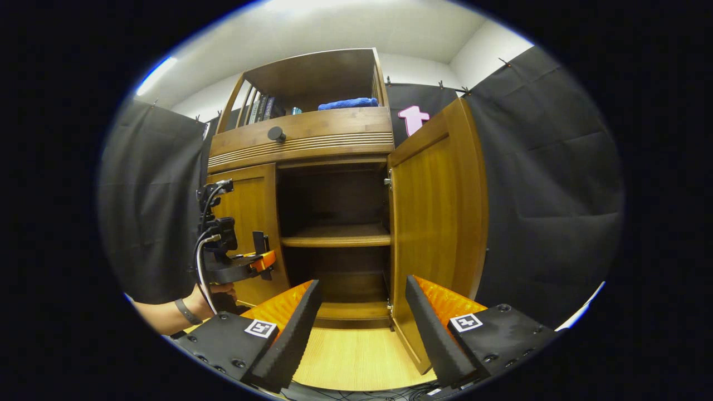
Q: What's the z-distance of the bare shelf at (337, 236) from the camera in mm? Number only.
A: 498
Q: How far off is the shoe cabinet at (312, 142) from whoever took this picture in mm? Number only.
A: 415
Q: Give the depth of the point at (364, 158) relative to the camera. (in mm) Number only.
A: 422
